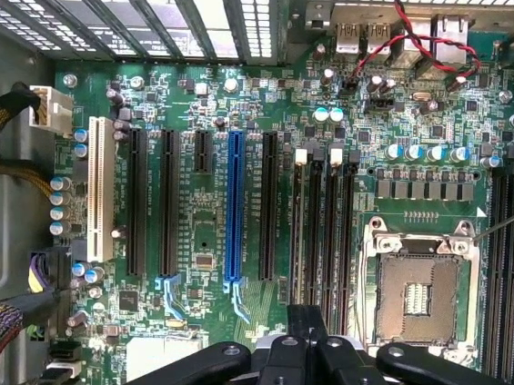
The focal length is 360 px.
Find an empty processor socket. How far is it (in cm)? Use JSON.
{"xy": [418, 297], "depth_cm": 22.5}
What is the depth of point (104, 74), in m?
0.220
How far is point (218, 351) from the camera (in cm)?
10.3
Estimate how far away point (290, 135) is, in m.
0.222
